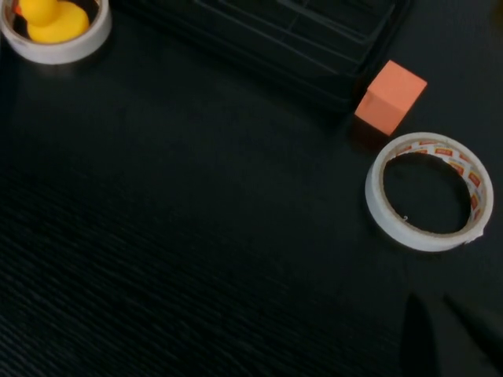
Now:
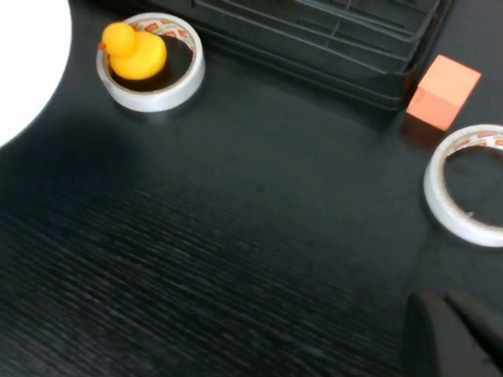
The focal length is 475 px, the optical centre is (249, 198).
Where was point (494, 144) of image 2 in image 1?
[434, 152]
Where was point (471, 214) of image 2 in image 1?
[406, 218]
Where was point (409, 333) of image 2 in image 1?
on the gripper
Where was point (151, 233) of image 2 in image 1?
[85, 216]
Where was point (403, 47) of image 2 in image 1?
[356, 49]
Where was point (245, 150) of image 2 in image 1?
[192, 138]
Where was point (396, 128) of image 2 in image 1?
[343, 129]
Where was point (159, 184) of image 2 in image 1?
[98, 166]
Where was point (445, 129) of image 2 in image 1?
[389, 133]
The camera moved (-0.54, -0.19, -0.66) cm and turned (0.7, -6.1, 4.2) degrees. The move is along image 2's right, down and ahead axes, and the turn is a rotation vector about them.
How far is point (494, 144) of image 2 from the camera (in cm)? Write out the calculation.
Same point in image 1: (434, 152)
Lens distortion: small
Without the rotation = (434, 152) rotated by (-0.7, 6.1, -4.2) degrees = (491, 140)
Disparity in y = 140 - 144 = -4 px, too small to triangulate
Estimated depth ≈ 38.6 cm
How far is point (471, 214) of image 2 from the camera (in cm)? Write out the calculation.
Same point in image 1: (406, 218)
Lens distortion: small
Without the rotation = (406, 218) rotated by (-0.7, 6.1, -4.2) degrees = (466, 211)
Disparity in x = 466 - 471 = -5 px, too small to triangulate
Estimated depth ≈ 36.9 cm
